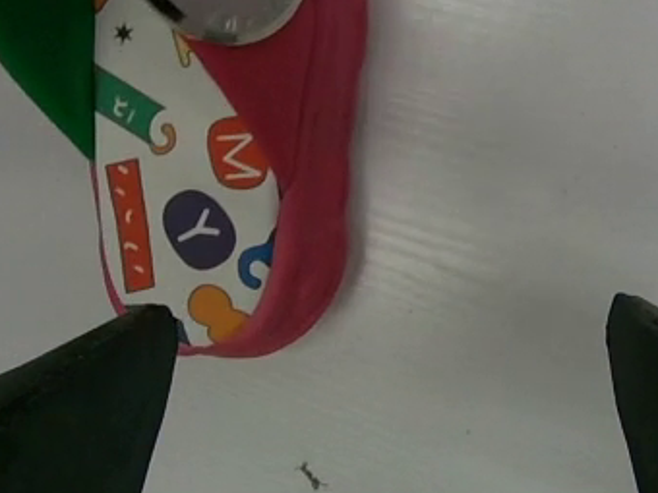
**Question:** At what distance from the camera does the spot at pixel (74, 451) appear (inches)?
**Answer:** Approx. 4.4 inches

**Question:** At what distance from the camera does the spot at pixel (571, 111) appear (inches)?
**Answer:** Approx. 9.4 inches

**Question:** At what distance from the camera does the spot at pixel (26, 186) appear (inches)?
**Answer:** Approx. 12.5 inches

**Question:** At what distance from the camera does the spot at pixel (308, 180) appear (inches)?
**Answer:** Approx. 9.7 inches

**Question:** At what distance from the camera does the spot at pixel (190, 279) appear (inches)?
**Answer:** Approx. 10.2 inches

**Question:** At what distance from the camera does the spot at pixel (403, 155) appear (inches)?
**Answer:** Approx. 10.3 inches

